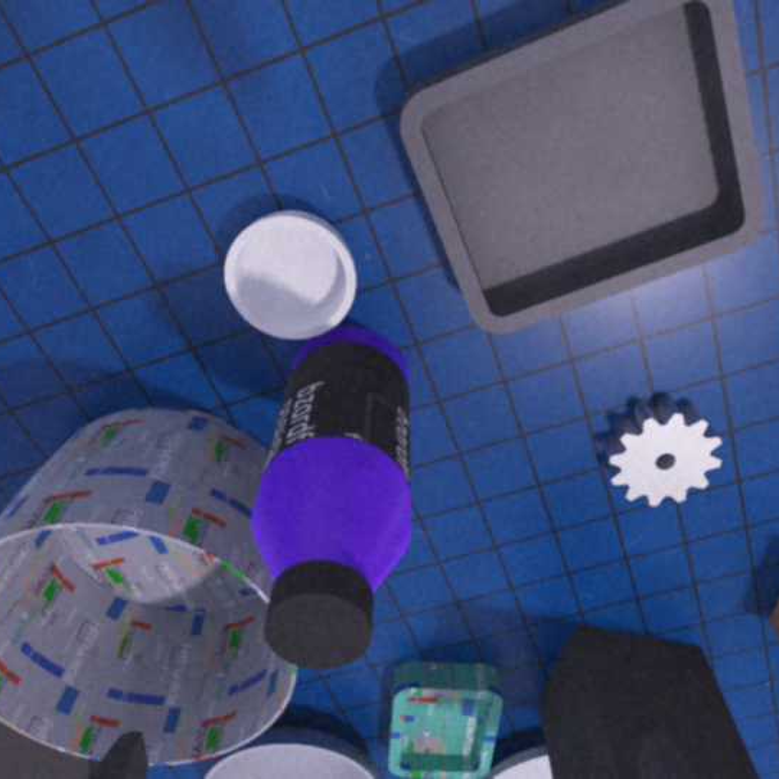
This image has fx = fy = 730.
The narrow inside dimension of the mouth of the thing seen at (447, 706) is 48 millimetres.
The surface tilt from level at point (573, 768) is 90 deg.
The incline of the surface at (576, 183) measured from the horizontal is 0 deg.
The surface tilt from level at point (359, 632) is 0 deg.
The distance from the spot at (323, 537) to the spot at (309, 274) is 126 millimetres.
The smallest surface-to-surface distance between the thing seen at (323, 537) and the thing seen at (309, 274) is 5 millimetres.
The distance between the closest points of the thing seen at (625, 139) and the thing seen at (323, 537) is 39 millimetres.
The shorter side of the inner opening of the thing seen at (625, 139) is 82 millimetres.
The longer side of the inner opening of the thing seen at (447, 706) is 68 millimetres.
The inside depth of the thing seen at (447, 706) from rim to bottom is 11 millimetres.
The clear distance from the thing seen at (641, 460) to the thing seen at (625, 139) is 68 millimetres.
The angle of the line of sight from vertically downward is 30 deg.
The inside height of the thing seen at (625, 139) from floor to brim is 17 millimetres.
